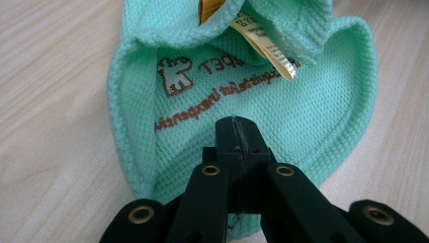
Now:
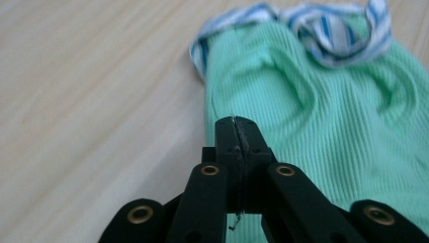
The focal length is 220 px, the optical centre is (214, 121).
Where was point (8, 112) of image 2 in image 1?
out of view
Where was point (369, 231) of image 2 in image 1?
on the gripper
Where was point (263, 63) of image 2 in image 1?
out of view
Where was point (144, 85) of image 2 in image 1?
out of view
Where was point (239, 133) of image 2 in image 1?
on the gripper
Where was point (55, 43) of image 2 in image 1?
out of view
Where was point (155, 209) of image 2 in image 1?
on the gripper
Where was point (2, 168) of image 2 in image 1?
out of view
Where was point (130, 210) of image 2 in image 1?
on the gripper
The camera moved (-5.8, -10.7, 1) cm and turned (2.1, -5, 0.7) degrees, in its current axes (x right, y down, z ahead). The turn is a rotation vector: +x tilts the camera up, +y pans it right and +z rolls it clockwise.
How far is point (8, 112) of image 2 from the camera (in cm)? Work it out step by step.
In image 1: out of view, so can't triangulate
Depth ≈ 15.1 cm
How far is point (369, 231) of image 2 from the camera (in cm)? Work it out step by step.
In image 1: it moves with the camera, so can't triangulate
Depth ≈ 5.3 cm
